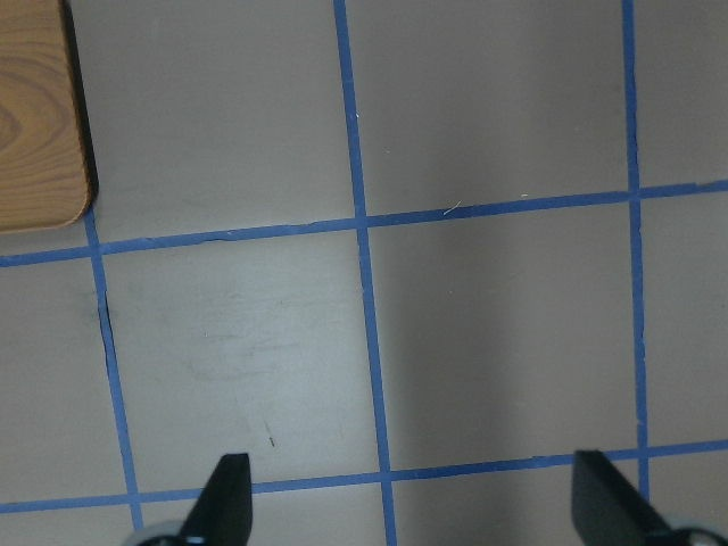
What's the distance to the spot at pixel (308, 57) from the camera position (cm)? Round it. Leave out the unit.
45
What's the z-distance of the spot at pixel (477, 191) from the camera (cm)? Round it. Leave out the unit.
46
Work out how far the spot at pixel (391, 350) is from the camera's viewpoint. In cm, please. Round it. Leave out the unit.
48
What's the range from the camera to the spot at pixel (440, 389) (cm)? Round it. Leave out the unit.
48
How far is the spot at pixel (165, 362) from where the picture was taken (cm)? Round it. Leave out the unit.
49
Q: distance between the spot at pixel (308, 57) and the spot at pixel (705, 137) (cm)? Round it. Leave out the unit.
35
how about the spot at pixel (496, 502), is it farther than 95 cm from the camera
no
